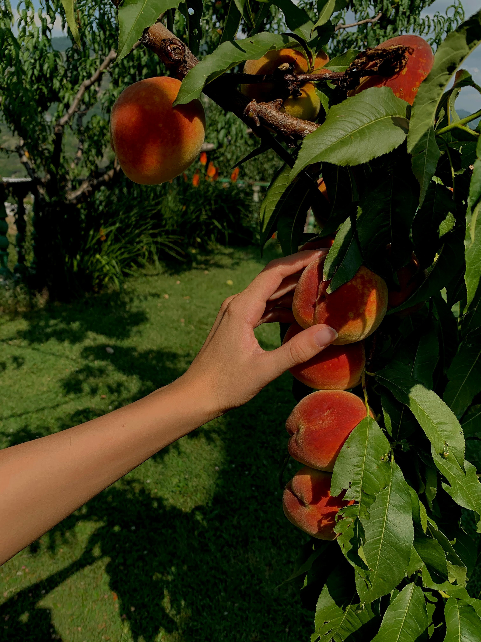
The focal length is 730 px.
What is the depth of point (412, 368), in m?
0.500
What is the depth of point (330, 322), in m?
0.488
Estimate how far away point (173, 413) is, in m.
0.551
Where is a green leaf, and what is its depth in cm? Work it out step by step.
Location: (388, 535)
Edges: (381, 596), (396, 463)
Size in the image = √((396 - 381)² + (596 - 463)²) = 134 px
Real size ≈ 8.4 cm
Distance from the camera = focal length · real size / size in the image = 730 · 8.4 / 134 = 45.8 cm
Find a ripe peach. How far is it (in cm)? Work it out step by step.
Location: (155, 131)
Edges: (155, 78), (155, 183)
Size in the image = 183 - 78 = 105 px
Real size ≈ 7.8 cm
Distance from the camera = focal length · real size / size in the image = 730 · 7.8 / 105 = 54.2 cm
